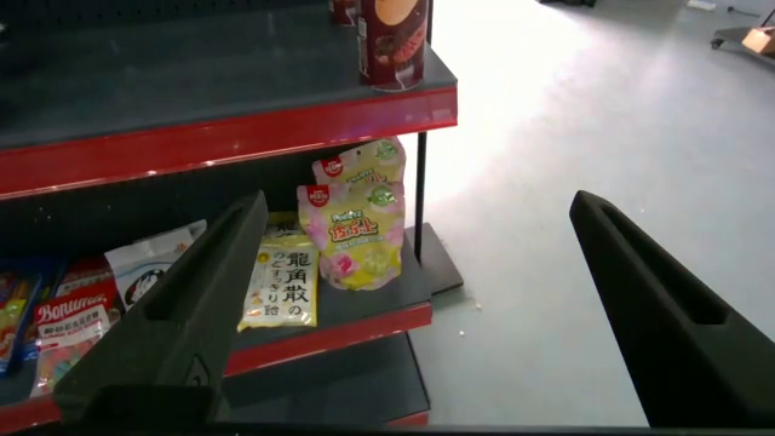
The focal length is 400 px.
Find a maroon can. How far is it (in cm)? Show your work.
Pixel: (394, 24)
Opposite edges: (360, 45), (424, 45)
Size in the image = 424 - 360 = 64 px
Physical size ≈ 5.9 cm
Depth = focal length × physical size / size in the image = 400 × 5.9 / 64 = 36.9 cm
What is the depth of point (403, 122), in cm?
39.7
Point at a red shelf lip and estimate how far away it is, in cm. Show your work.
Pixel: (122, 156)
Opposite edges: (224, 119), (231, 162)
Size in the image = √((231 - 224)² + (162 - 119)²) = 44 px
Physical size ≈ 4.0 cm
Depth = focal length × physical size / size in the image = 400 × 4.0 / 44 = 36.4 cm
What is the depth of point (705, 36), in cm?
273.9
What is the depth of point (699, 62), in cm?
249.6
